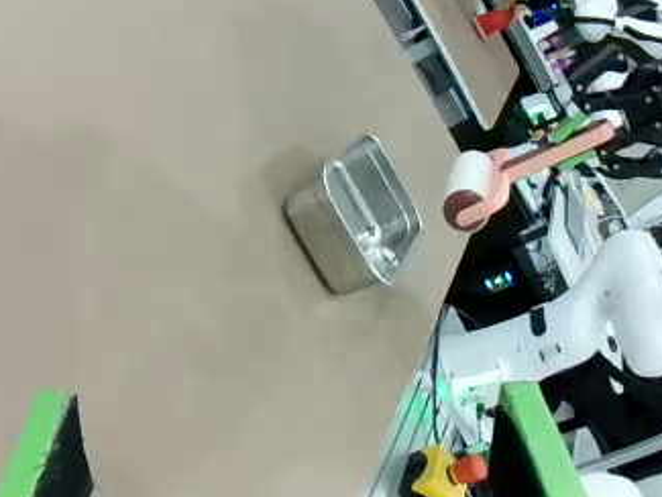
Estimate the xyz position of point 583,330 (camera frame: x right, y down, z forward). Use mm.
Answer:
(398, 132, 1117)

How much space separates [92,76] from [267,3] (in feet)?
1.240

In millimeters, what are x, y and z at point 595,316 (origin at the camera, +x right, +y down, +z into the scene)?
(417, 110, 1114)

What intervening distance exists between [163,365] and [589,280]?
2.772 feet

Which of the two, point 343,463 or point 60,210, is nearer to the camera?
point 60,210

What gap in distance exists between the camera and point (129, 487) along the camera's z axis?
1.342 feet

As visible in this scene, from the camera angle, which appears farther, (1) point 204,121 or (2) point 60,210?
(1) point 204,121

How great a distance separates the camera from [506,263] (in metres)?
2.911

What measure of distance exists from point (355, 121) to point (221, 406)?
0.508 m

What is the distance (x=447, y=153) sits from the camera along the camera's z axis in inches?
47.54

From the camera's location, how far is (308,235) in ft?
2.210

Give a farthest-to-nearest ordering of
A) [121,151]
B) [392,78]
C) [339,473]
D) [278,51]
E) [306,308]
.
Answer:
[392,78], [278,51], [306,308], [339,473], [121,151]

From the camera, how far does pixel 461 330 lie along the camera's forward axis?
4.175 ft

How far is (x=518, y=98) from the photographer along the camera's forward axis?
2.944 metres

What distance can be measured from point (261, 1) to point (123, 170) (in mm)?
402

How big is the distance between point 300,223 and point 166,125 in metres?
0.161

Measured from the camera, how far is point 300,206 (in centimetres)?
67.0

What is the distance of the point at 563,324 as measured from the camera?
112.7 cm

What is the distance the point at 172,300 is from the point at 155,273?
2.2cm

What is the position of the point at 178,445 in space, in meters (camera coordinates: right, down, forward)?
(-0.096, 0.127, 0.457)

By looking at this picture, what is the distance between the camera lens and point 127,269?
478 mm

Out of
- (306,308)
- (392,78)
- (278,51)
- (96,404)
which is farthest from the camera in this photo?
(392,78)

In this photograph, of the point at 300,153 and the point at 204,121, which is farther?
the point at 300,153
